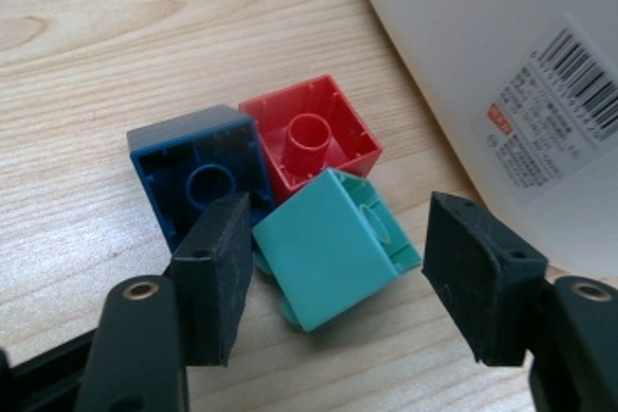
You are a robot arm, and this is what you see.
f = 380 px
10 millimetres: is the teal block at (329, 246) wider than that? Yes
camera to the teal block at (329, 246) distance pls Around 92 millimetres
